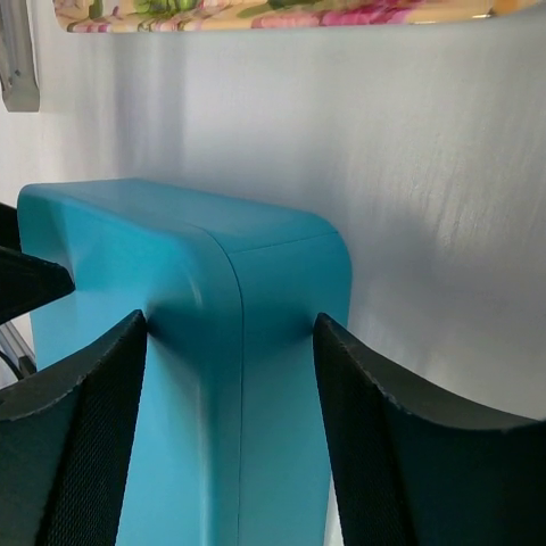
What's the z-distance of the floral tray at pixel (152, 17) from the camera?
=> From where the picture was taken, the floral tray is about 20.8 centimetres away.
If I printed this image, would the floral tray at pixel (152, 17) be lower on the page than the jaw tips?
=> No.
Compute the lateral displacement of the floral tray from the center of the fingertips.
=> In the left-right direction, the floral tray is displaced from the claw by 3.9 centimetres to the left.
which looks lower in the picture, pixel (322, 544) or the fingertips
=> In the picture, pixel (322, 544) appears lower than the fingertips.
